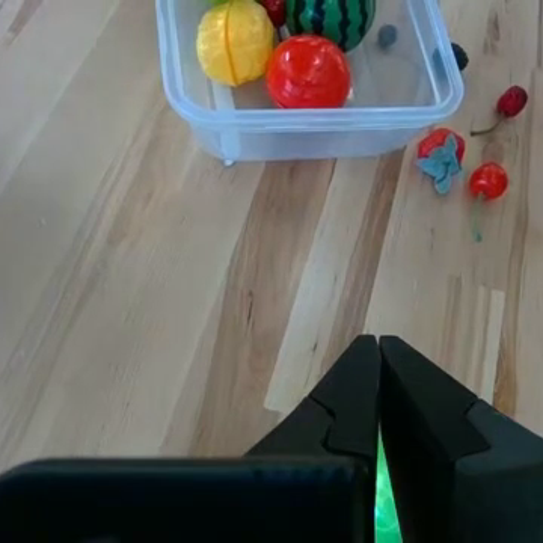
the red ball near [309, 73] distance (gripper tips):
24.3 cm
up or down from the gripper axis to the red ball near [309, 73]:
up
